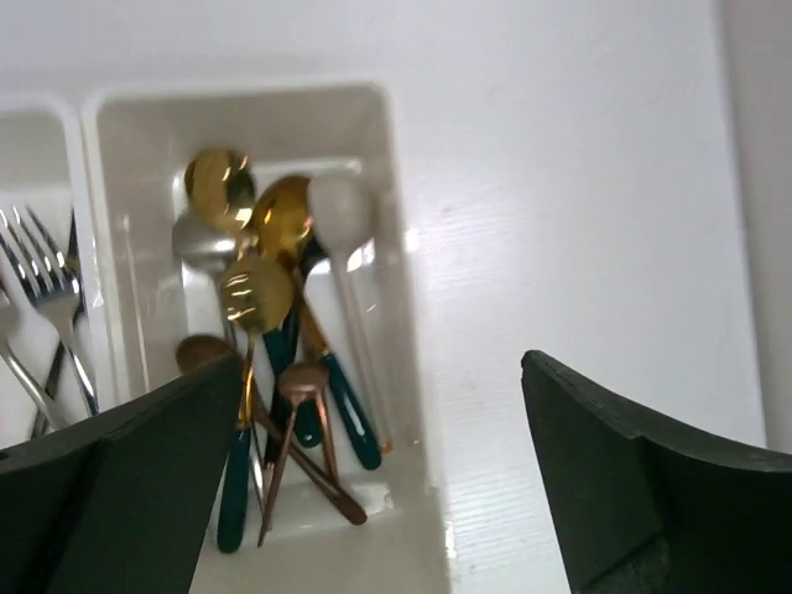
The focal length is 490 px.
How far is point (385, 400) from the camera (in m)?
0.311
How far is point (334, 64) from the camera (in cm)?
32.1
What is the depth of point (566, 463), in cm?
11.0
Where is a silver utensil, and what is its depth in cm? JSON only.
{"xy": [47, 279], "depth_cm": 28.2}
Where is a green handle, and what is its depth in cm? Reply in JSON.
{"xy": [355, 423], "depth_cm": 30.3}
